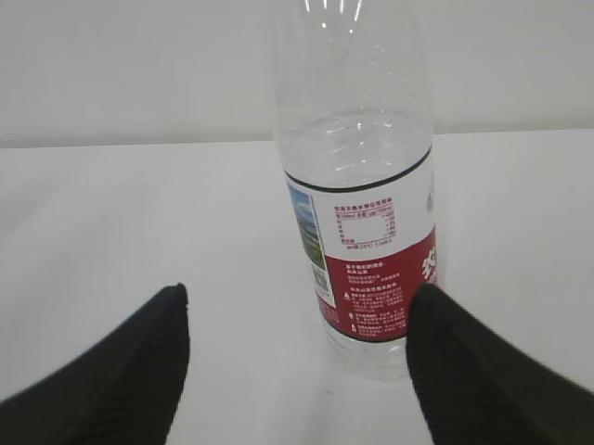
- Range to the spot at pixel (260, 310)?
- 29.6 cm
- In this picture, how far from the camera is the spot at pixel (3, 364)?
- 30.5 cm
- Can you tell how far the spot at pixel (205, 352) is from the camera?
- 27.8 cm
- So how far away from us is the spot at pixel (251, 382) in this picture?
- 25.5 cm
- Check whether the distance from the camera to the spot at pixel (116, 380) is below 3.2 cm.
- No
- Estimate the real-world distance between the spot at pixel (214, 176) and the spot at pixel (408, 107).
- 19.7 cm
